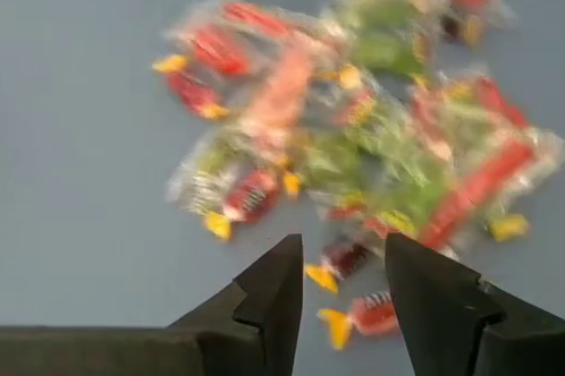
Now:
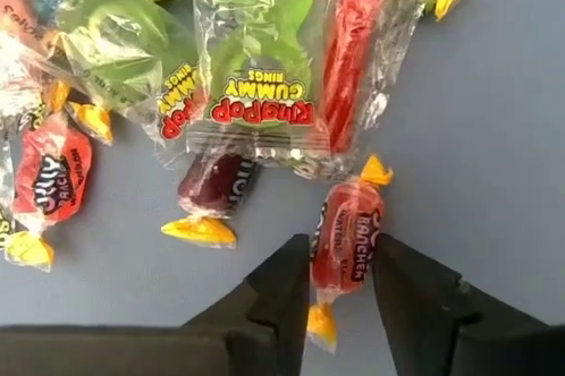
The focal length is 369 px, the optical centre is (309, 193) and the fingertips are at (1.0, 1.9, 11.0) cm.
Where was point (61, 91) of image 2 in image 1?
[286, 162]
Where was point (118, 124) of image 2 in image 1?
[303, 194]
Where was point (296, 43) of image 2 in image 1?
[422, 206]
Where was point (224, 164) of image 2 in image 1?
[355, 249]
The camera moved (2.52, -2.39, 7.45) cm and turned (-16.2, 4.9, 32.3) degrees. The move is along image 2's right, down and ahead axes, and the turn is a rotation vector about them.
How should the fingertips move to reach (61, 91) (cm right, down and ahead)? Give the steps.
In image 1: (286, 162)
Lens distortion: small
Corrected for the turn = (286, 162) rotated by (16.2, -4.9, -32.3) degrees = (209, 84)
Disparity in x = 209 - 61 = 148 px
Pixels from centre = 209 - 309 = -100 px
Depth = (focal length * move right - pixels from centre * move ahead) / disparity = (369 * 2.52 - (-100) * 7.45) / 148 = (929.88 - (-745)) / 148 = 1674.88 / 148 = 11.3 cm
Right of the camera = (x - centre x) * depth / focal length = (61 - 309) * 11.3 / 369 = -7.6 cm
Down from the camera = (y - centre y) * depth / focal length = (91 - 193) * 11.3 / 369 = -3.1 cm
Offset = (right, down, depth) - fingertips = (-7.6, -3.1, 11.3) - (1.0, 1.9, 11.0) = (-8.6, -5.0, 0.3) cm
Between the fingers? no
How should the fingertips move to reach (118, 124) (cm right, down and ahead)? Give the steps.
In image 1: (303, 194)
Lens distortion: small
Corrected for the turn = (303, 194) rotated by (16.2, -4.9, -32.3) degrees = (244, 105)
Disparity in x = 244 - 118 = 126 px
Pixels from centre = 244 - 309 = -65 px
Depth = (focal length * move right - pixels from centre * move ahead) / disparity = (369 * 2.52 - (-65) * 7.45) / 126 = (929.88 - (-484.25)) / 126 = 1414.13 / 126 = 11.2 cm
Right of the camera = (x - centre x) * depth / focal length = (118 - 309) * 11.2 / 369 = -5.8 cm
Down from the camera = (y - centre y) * depth / focal length = (124 - 193) * 11.2 / 369 = -2.1 cm
Offset = (right, down, depth) - fingertips = (-5.8, -2.1, 11.2) - (1.0, 1.9, 11.0) = (-6.8, -4.0, 0.2) cm
Between the fingers? no
